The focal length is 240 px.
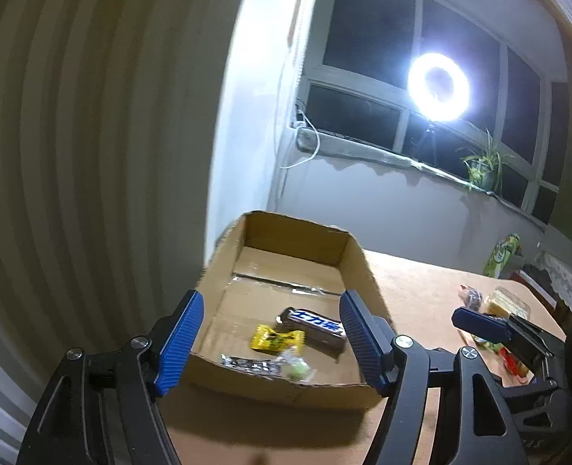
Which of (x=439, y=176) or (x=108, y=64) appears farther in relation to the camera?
(x=439, y=176)

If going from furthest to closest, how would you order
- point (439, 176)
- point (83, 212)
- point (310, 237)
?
point (439, 176) → point (310, 237) → point (83, 212)

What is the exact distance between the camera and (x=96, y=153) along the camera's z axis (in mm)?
173

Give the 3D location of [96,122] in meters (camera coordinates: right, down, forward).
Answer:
(-0.176, -0.104, 0.160)

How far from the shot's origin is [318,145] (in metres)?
0.775

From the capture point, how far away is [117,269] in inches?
9.11

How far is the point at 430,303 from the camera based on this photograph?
0.341 m

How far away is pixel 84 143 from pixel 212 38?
0.150 metres

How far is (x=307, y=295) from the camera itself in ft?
1.003

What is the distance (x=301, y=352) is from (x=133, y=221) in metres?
0.206

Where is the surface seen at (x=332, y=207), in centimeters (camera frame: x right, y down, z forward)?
(16.8, -9.0, 86.4)

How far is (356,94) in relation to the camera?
4.411 ft

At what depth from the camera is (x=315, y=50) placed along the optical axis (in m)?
1.233

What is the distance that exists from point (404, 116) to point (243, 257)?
156.6 cm

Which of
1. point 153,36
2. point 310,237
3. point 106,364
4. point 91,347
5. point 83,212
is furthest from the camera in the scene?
point 310,237

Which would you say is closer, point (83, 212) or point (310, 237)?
point (83, 212)

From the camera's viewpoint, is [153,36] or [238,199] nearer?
[153,36]

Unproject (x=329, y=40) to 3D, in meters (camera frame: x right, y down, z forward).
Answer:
(0.300, -1.237, 1.196)

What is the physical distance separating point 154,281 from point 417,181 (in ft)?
2.904

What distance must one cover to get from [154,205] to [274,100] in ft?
1.192

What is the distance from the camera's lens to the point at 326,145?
782 mm

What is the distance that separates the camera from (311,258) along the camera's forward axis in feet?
1.260

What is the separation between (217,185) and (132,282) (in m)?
0.158
